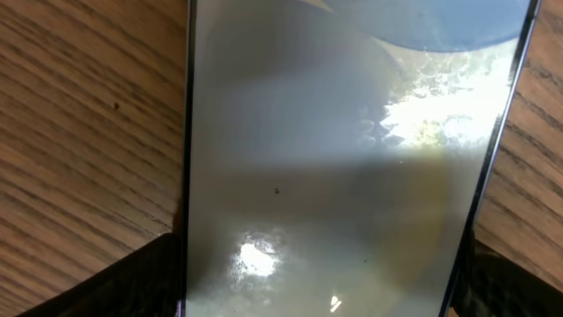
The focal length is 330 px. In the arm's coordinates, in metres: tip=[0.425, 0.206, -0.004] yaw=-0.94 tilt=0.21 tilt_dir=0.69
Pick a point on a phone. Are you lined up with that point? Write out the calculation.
Phone: pixel (356, 48)
Spot straight below the gripper: (319, 251)
Offset right in the picture ≈ 0.008 m
Offset up in the picture ≈ 0.056 m
Picture right, in the arm's axes = (cos(yaw), sin(yaw)) = (cos(-0.94), sin(-0.94)) = (0.590, -0.808)
Picture up, in the arm's axes = (-sin(yaw), cos(yaw)) = (0.808, 0.590)
Move = offset right × picture right + offset up × picture up = 0.008 × (0.590, -0.808) + 0.056 × (0.808, 0.590) = (0.050, 0.027) m
Goal = tip + move = (0.425, 0.206) + (0.050, 0.027) = (0.475, 0.233) m
Length of the move = √(0.050² + 0.027²) = 0.057 m
Lined up (within 0.02 m)? 0.057 ≥ 0.02, so no
